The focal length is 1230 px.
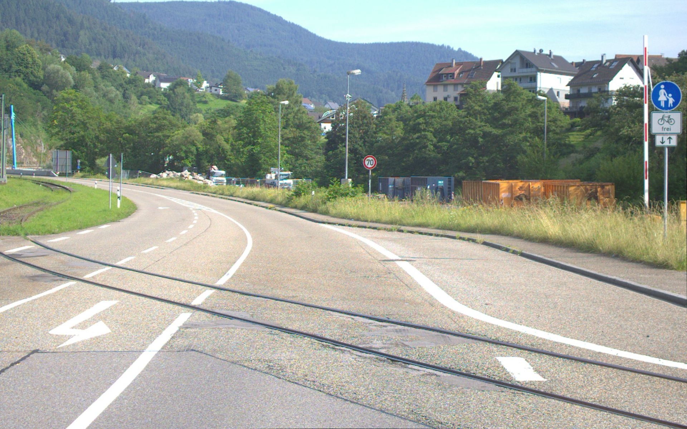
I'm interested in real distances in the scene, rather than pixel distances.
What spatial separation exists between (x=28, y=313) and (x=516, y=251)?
1658cm

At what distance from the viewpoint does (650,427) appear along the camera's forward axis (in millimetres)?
7663

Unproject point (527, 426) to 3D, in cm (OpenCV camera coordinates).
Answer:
(117, 135, 769)

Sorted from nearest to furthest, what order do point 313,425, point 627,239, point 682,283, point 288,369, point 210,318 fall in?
1. point 313,425
2. point 288,369
3. point 210,318
4. point 682,283
5. point 627,239

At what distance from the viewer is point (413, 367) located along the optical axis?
10.2 m

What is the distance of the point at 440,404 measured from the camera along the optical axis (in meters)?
8.42

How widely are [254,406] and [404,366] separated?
7.25 ft

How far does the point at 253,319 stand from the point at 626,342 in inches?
164

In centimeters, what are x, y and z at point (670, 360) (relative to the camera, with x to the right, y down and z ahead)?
(290, 132, 1081)

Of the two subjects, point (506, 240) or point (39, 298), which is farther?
point (506, 240)

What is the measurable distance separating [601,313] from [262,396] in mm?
7003

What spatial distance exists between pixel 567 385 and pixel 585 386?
17 cm

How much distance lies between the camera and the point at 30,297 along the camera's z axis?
16.6 metres

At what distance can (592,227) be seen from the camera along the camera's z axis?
27858 millimetres

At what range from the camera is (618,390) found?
9.09 meters

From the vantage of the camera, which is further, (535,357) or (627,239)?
(627,239)

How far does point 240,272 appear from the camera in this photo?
21.5m

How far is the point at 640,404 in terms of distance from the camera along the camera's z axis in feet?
28.3

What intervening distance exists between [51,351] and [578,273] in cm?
1277

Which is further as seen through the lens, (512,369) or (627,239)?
(627,239)

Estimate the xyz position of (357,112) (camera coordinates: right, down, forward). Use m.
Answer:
(0.96, -5.70, 71.68)

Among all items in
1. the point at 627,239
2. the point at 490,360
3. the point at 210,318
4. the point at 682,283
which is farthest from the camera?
the point at 627,239

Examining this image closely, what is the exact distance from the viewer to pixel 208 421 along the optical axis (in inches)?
301
